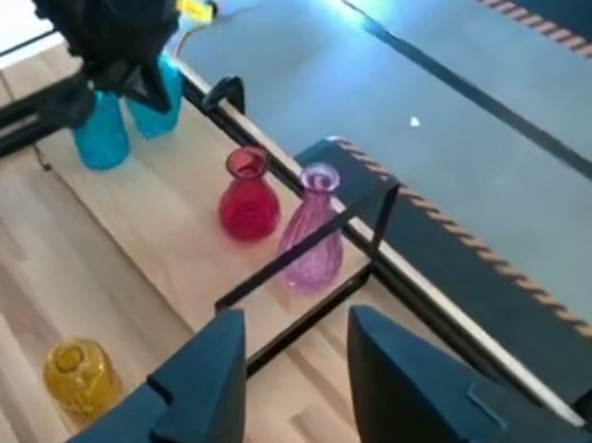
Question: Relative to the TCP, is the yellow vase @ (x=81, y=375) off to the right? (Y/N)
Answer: N

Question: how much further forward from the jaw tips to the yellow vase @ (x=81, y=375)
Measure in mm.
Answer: About 325 mm

